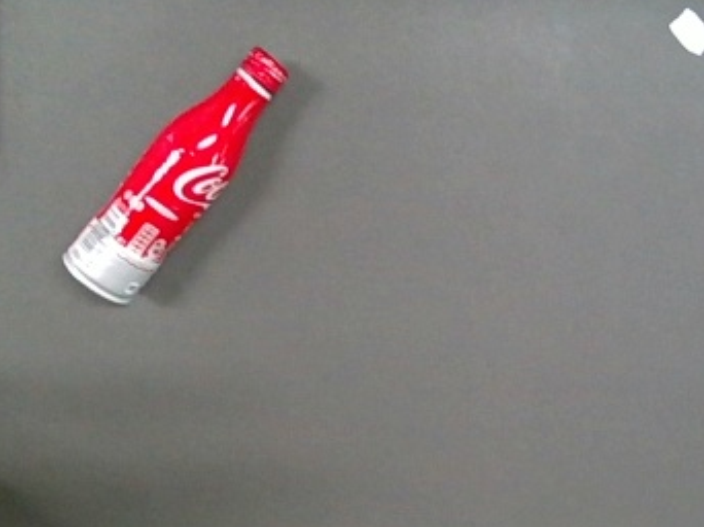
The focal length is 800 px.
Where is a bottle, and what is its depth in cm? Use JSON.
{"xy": [182, 173], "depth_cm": 49.1}
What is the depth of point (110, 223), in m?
0.500
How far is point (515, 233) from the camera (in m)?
0.556
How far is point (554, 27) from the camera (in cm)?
52.5
